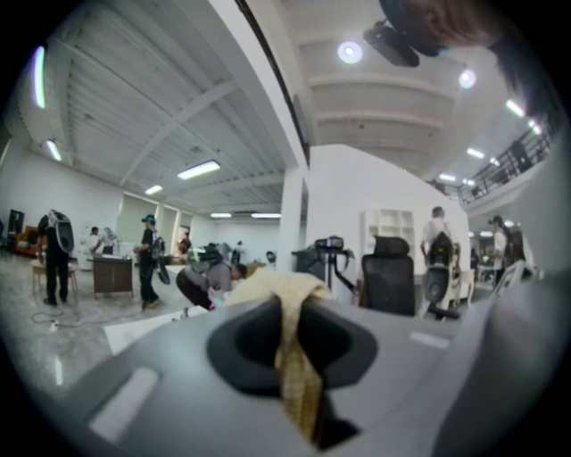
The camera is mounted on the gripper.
Query: Where along the depth axis is pixel [257, 183], counting from the camera?
Result: 2.90 m
Query: What depth would a depth sensor at the camera report for pixel [181, 220]?
Result: 5.15 m
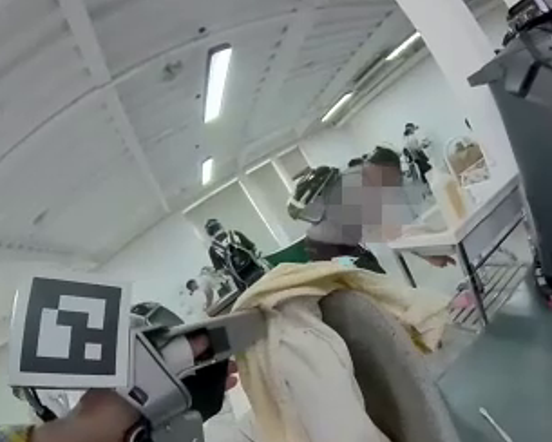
Query: Where along the depth axis is the garment at [292, 355], counting from the camera?
Result: 0.21 m
Query: What depth would a depth sensor at the camera report for pixel [80, 256]?
Result: 4.58 m
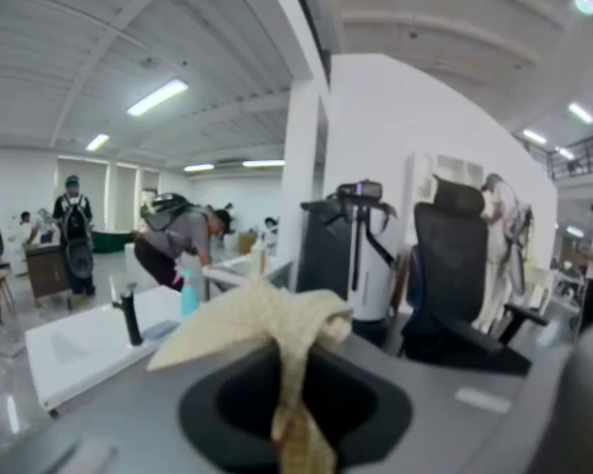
Query: Where along the depth axis is pixel [344, 222], counting from the camera?
Result: 1.18 m
Query: What depth would a depth sensor at the camera report for pixel [241, 196]?
Result: 5.64 m
